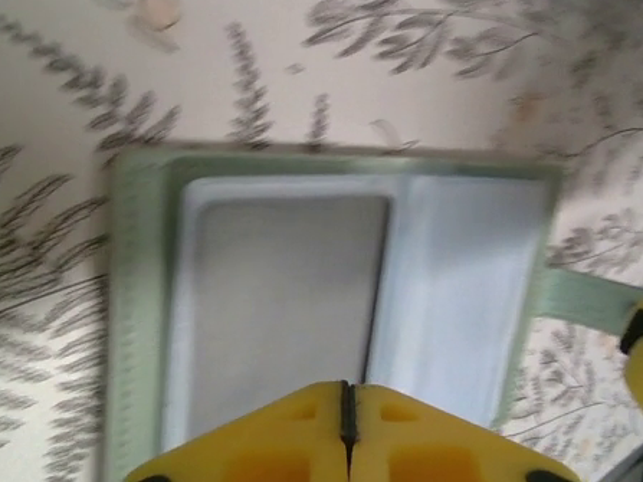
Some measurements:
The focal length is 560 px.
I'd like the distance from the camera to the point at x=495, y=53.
168 mm
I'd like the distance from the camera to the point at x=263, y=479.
75 mm
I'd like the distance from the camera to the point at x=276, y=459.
73 mm
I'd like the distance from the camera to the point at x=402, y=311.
170 mm
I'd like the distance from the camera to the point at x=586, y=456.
305 mm
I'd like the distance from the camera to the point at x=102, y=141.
107 mm
